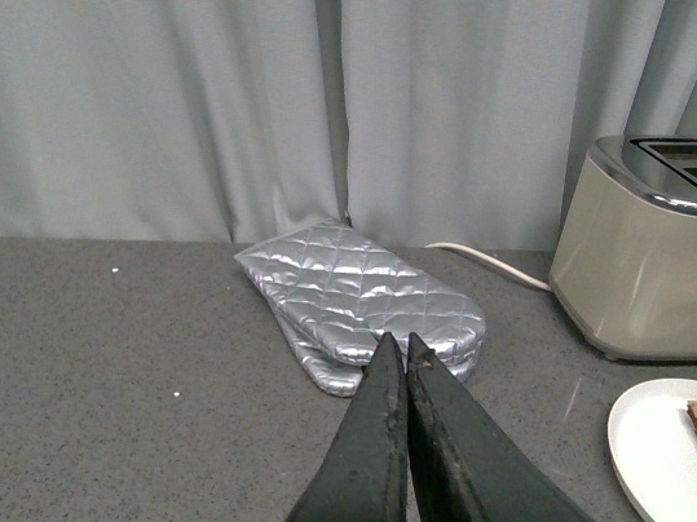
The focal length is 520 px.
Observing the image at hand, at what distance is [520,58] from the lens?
539mm

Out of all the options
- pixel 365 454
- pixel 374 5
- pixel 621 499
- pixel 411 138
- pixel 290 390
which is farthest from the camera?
pixel 411 138

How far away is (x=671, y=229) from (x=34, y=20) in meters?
0.644

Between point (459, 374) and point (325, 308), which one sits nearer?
point (459, 374)

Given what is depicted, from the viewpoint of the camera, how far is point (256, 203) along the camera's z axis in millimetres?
657

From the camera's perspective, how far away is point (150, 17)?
523 mm

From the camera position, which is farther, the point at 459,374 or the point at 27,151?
the point at 27,151

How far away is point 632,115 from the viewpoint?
1.962ft

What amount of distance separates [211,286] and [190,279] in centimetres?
3.0

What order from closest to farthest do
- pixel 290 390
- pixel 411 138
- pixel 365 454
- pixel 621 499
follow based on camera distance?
pixel 365 454, pixel 621 499, pixel 290 390, pixel 411 138

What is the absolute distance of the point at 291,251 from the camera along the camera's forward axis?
587 millimetres

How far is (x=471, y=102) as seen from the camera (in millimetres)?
575

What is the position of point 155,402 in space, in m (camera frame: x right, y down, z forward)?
(-0.169, 0.124, 0.450)

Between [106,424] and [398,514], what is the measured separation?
0.436 metres

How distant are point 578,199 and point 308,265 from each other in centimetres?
29.2

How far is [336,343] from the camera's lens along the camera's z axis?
0.451 meters

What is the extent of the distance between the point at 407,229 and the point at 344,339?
0.248 meters

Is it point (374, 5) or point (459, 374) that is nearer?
point (459, 374)

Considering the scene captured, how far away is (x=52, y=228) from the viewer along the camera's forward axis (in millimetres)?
665

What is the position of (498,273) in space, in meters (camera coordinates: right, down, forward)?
(0.184, 0.015, 0.636)

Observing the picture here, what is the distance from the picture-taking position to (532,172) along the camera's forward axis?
613 millimetres

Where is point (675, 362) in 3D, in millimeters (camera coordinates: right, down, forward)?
(327, 101, 515)

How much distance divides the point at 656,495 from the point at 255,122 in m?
0.525
